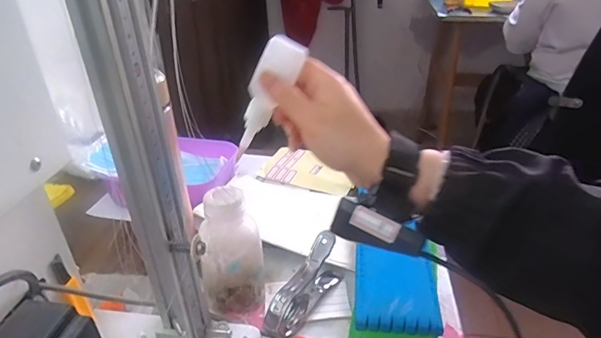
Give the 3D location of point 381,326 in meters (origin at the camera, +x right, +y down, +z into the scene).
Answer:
(0.076, 0.148, 0.392)

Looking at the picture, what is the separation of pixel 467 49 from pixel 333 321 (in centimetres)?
150.4

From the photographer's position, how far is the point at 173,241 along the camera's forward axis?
0.309m

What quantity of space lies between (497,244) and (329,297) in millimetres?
201

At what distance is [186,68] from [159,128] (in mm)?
1071

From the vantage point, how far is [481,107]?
5.043ft

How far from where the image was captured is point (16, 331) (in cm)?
27.9

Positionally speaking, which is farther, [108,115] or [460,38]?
[460,38]

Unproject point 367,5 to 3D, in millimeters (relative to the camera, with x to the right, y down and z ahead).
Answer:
(278, -679, 1738)

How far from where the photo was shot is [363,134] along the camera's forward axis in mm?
326

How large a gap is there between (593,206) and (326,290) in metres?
0.263

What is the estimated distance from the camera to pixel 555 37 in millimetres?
1087

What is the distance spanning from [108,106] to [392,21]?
1.701m

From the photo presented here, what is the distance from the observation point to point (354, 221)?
0.319 m

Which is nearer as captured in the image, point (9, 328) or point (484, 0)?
point (9, 328)

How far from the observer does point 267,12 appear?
1918 millimetres

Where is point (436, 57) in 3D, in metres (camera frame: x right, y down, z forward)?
(0.577, -0.471, 1.769)

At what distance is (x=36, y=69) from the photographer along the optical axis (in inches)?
11.10

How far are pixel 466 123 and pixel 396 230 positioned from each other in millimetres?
1877

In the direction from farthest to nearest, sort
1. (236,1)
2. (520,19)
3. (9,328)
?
(236,1)
(520,19)
(9,328)

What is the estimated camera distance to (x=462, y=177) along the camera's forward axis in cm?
30.7

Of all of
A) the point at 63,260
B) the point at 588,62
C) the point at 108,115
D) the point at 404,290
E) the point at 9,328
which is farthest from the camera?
the point at 588,62
